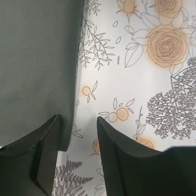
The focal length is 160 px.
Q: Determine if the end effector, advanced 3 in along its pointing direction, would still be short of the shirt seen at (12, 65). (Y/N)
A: N
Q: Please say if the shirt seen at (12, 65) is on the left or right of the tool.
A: Left
